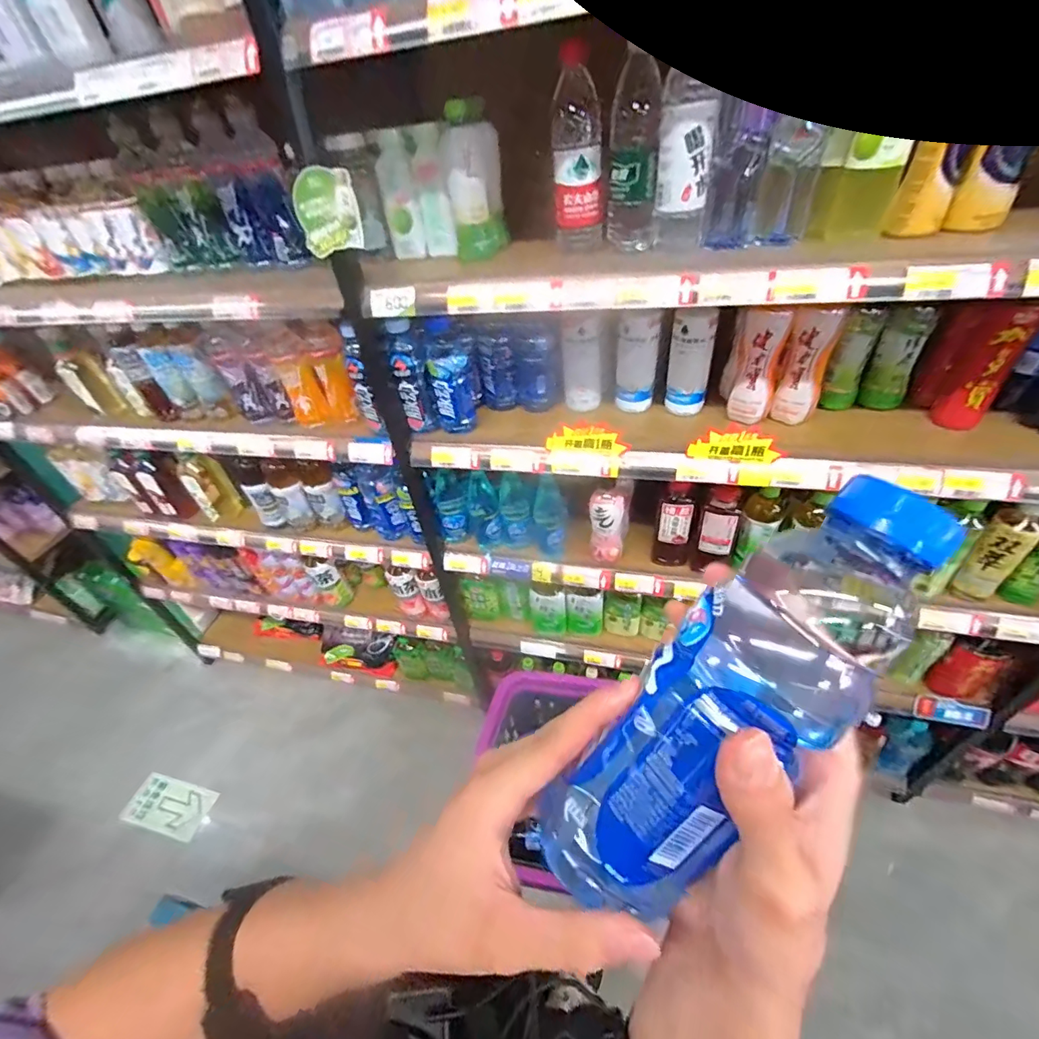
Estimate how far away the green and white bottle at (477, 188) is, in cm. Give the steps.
Edges: (462, 98), (483, 260)
Physical size: about 23.7 cm
Size in pixels = sqrt((483 - 462)^2 + (260 - 98)^2) = 163 px
Focal length: about 480 px
Distance = focal length * physical size / size in pixels = 480 * 23.7 / 163 = 69.8 cm
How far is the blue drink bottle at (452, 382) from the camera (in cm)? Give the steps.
Edges: (443, 317), (460, 433)
Physical size: about 20.4 cm
Size in pixels = sqrt((460 - 443)^2 + (433 - 317)^2) = 117 px
Distance = focal length * physical size / size in pixels = 480 * 20.4 / 117 = 83.7 cm
